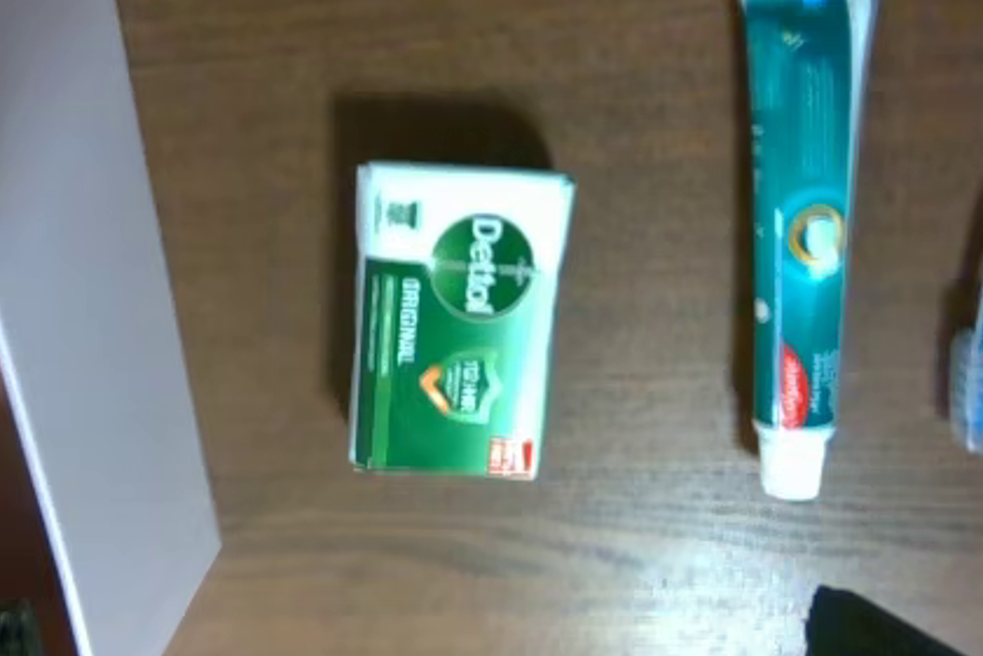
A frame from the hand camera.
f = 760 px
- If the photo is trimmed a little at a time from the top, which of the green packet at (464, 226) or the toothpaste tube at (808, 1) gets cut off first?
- the toothpaste tube
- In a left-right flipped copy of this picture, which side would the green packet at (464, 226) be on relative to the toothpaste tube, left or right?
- right
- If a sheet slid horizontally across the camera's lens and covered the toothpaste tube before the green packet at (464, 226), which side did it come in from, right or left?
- right
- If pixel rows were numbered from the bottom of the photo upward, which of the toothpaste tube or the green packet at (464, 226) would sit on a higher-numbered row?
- the toothpaste tube
